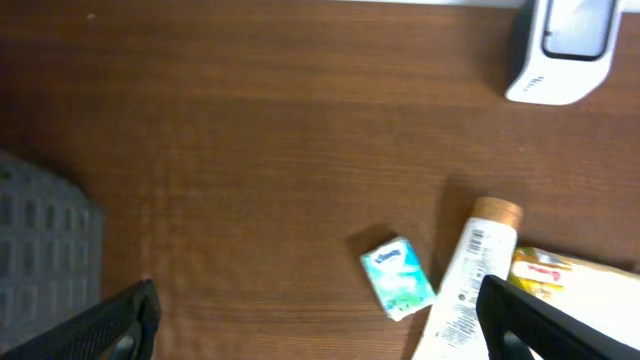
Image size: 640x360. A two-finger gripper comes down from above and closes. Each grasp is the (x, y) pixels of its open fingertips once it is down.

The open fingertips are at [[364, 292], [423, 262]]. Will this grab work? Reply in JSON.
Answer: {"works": true}

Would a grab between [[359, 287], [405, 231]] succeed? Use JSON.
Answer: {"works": true}

